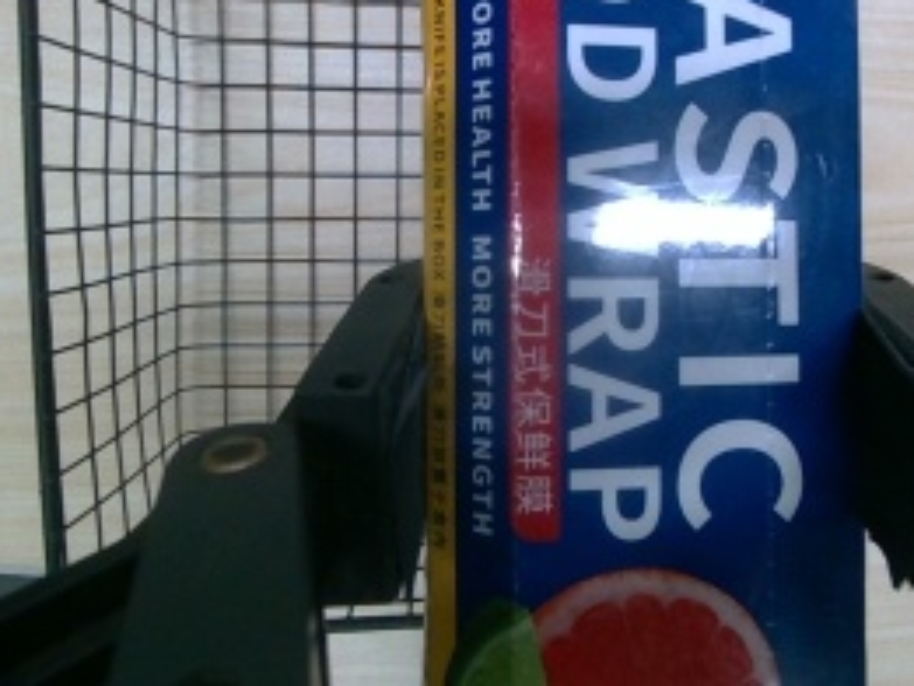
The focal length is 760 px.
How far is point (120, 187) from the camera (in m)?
0.219
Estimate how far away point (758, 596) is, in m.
0.070
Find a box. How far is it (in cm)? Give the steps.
Pixel: (642, 260)
Edges: (425, 266), (859, 263)
Apparent size = sqrt((859 - 425)^2 + (266 - 263)^2) = 434 px
Physical size ≈ 4.3 cm
Distance from the camera = focal length * physical size / apparent size = 760 * 4.3 / 434 = 7.5 cm
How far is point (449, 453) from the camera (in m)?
0.070
